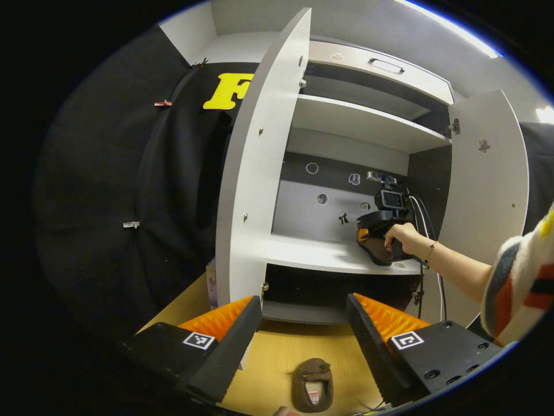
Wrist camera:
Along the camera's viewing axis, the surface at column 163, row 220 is 0.826 m out.
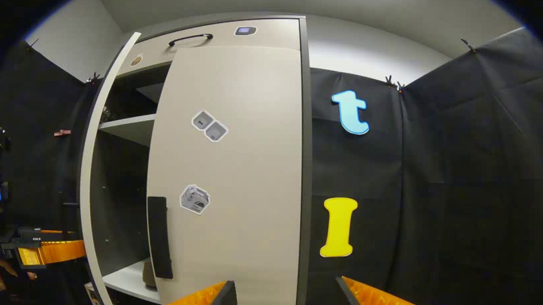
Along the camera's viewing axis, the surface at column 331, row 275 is 0.816 m out.
